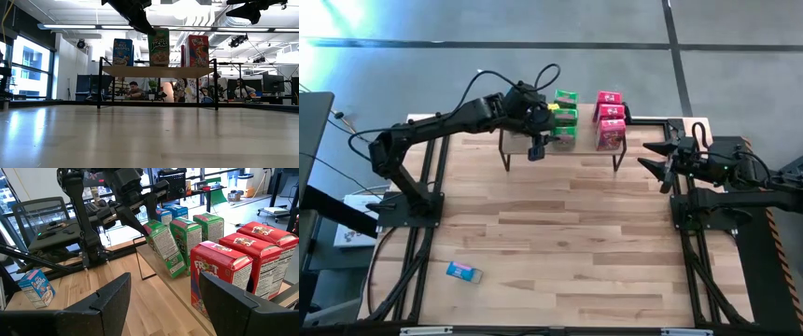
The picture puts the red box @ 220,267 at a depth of 8in.
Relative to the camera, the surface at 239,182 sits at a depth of 166in.
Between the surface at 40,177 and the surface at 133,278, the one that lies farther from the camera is the surface at 40,177.
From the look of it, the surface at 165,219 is 17in from the camera.
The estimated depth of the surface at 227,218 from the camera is 129in.
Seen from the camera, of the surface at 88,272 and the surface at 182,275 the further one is the surface at 88,272.
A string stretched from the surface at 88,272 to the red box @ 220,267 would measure 26in.
